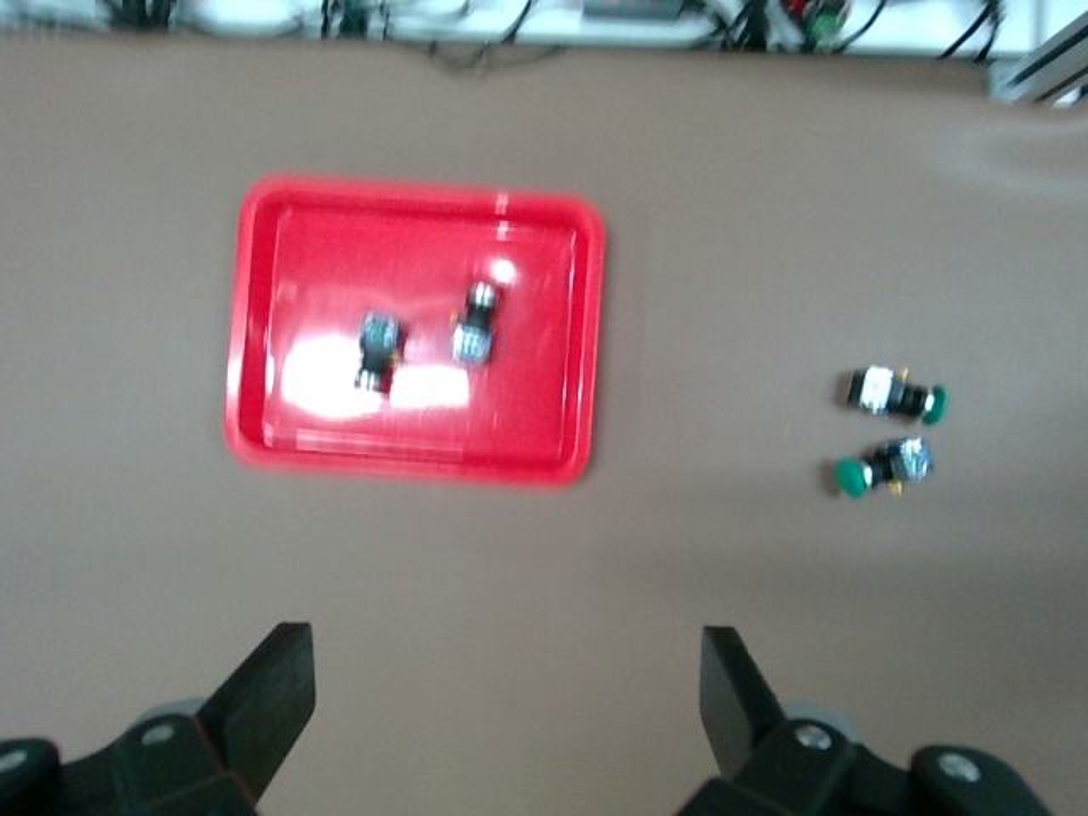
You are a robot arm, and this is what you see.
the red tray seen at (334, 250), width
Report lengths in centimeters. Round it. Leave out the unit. 33
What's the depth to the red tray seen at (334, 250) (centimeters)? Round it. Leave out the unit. 63
